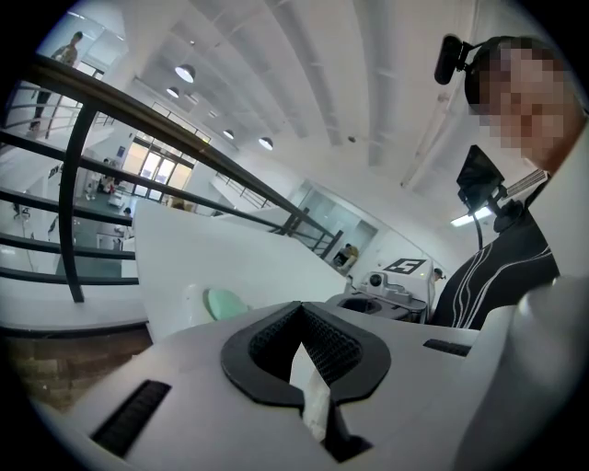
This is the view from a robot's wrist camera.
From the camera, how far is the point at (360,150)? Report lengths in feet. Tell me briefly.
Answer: 12 ft.
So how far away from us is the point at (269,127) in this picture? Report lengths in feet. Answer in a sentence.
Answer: That's 16 ft.
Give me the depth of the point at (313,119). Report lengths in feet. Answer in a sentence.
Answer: The point at (313,119) sits about 12 ft away.
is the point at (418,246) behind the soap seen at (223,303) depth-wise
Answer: yep
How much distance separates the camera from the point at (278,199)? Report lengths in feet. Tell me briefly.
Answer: Around 3 ft.
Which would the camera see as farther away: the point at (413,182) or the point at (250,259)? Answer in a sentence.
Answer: The more distant is the point at (413,182).
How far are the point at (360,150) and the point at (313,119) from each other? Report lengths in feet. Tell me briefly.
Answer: 6 ft
